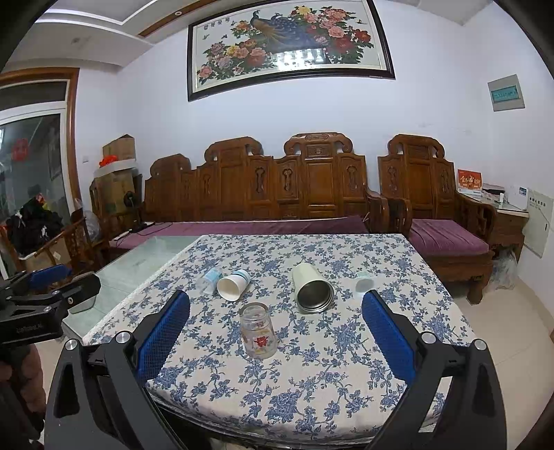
Could you work out the distance between point column 99, row 213 and point column 135, row 230? Answer: The 3D distance between point column 99, row 213 and point column 135, row 230 comes to 1.6 ft.
Is point column 372, row 399 further away from the camera than point column 135, row 230? Answer: no
Depth of point column 150, row 212 from the viewer? Answer: From the look of it, point column 150, row 212 is 6.4 ft from the camera.
what is distance of point column 224, row 325 to the camera Answer: The z-distance from the camera to point column 224, row 325 is 1.5 ft.
So how far away from us is point column 203, row 119 in this picture? Answer: Point column 203, row 119 lies at roughly 5.4 ft from the camera.
distance from camera to point column 124, row 79? Answer: Along the camera's viewing axis, point column 124, row 79 is 5.3 ft out.
What's the z-distance of point column 99, row 213 from the camera? Answer: The depth of point column 99, row 213 is 5.1 ft.
